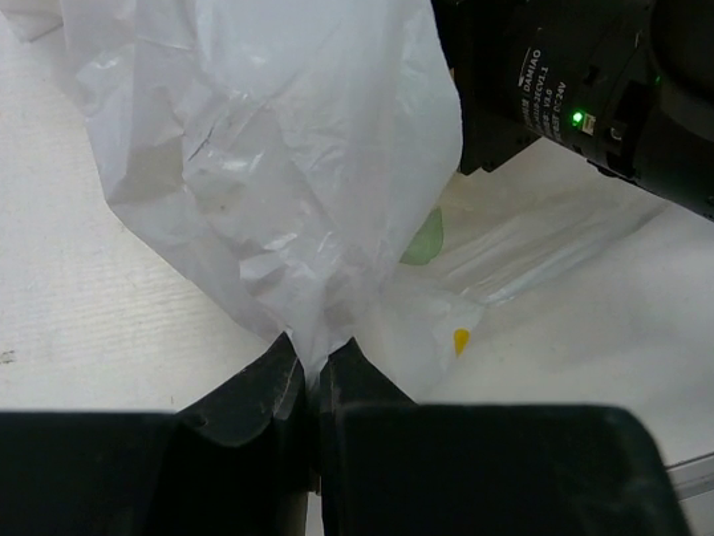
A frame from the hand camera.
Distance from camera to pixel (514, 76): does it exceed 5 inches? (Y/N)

Y.

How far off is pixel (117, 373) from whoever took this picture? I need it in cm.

25.9

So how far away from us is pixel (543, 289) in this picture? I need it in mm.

312

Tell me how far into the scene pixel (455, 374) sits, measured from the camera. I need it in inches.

11.4

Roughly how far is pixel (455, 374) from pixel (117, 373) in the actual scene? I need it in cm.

18.0

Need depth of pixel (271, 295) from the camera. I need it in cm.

11.0

